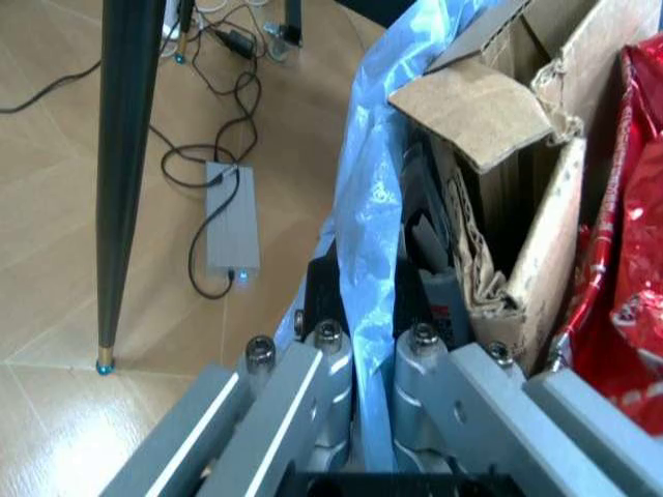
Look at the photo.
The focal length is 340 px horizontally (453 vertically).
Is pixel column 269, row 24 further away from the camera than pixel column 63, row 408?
Yes

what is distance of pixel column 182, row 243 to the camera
Close to 87.7 cm.

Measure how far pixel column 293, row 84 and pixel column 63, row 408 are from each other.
They're about 103.3 cm apart.

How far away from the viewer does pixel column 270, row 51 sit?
130.6 cm from the camera.

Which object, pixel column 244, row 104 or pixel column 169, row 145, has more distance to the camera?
Pixel column 244, row 104 is the more distant one.

